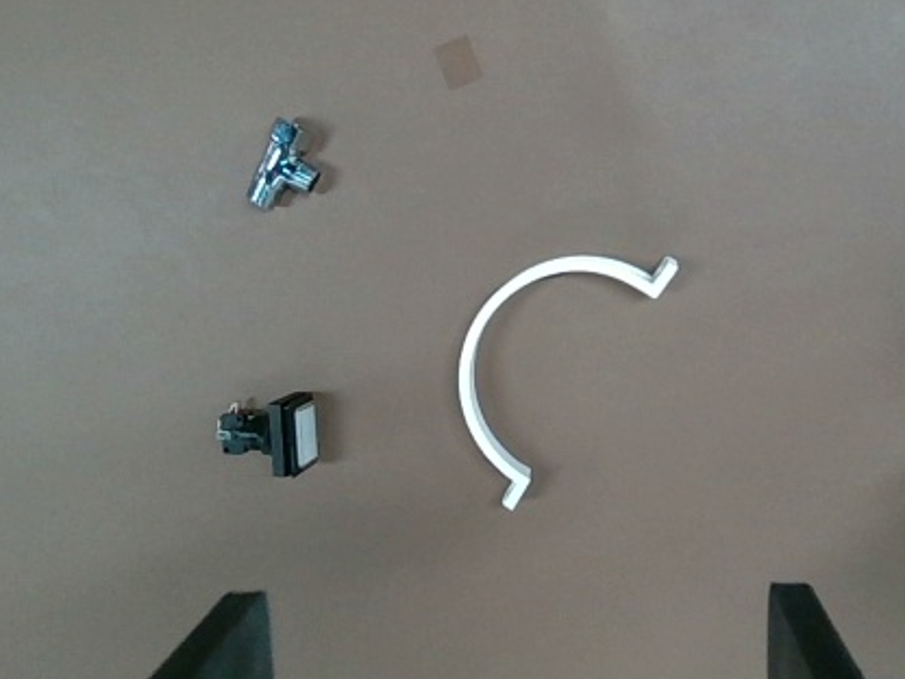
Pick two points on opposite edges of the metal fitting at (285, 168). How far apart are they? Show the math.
Physical size ≈ 3.7 cm
Endpoints: (262, 159), (317, 180)
Size in pixels = √((317 - 262)² + (180 - 159)²) = 59 px
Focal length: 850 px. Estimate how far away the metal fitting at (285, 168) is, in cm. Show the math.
Distance = focal length × physical size / size in pixels = 850 × 3.7 / 59 = 53.3 cm
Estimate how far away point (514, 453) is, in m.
0.58
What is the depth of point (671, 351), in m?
0.57
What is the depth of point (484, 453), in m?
0.57
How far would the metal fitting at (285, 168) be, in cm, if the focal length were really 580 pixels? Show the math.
Distance = focal length × physical size / size in pixels = 580 × 3.7 / 59 = 36.4 cm
